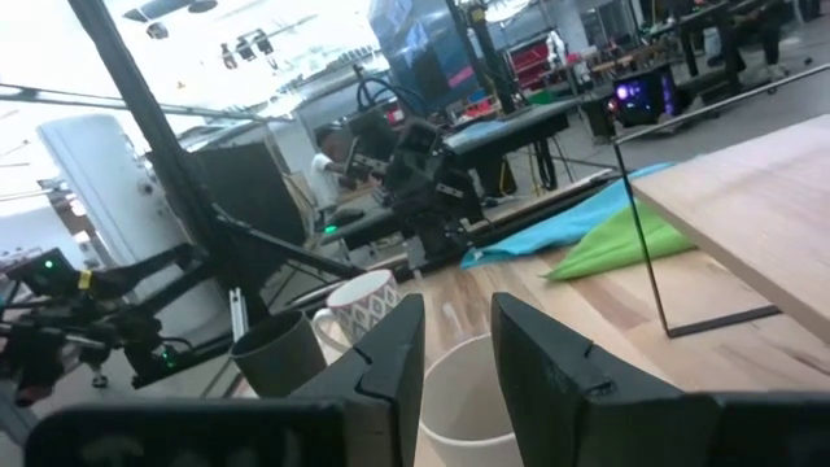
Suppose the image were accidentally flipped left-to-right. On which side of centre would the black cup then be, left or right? right
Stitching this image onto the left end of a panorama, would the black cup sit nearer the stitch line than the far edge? no
